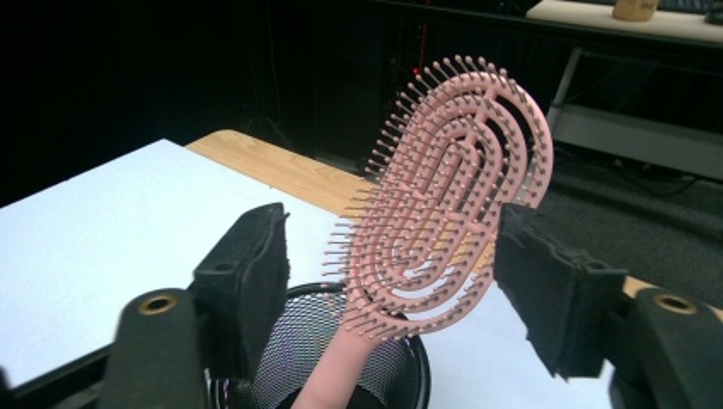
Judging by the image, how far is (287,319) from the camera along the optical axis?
0.192m

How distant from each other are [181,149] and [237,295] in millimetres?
483

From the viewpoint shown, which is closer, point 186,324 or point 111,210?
point 186,324

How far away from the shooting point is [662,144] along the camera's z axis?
129.5cm

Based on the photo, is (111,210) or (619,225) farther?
(619,225)

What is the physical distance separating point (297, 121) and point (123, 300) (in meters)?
1.307

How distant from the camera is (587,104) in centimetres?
142.9

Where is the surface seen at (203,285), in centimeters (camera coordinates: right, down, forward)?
(-2.7, 1.4, 6.5)

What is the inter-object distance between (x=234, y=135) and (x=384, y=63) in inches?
40.46

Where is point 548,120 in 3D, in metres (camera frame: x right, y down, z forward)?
(0.711, -0.319, 1.400)

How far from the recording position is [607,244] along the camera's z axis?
136.5 cm

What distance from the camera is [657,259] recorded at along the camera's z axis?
1312 mm

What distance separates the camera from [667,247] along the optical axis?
1.362m

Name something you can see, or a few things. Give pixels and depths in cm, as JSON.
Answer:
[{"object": "brush", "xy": [451, 196], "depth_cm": 16.5}]

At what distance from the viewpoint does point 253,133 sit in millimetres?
1455

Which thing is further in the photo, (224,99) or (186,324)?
(224,99)

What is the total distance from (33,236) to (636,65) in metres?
1.685

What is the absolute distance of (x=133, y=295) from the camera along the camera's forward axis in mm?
299
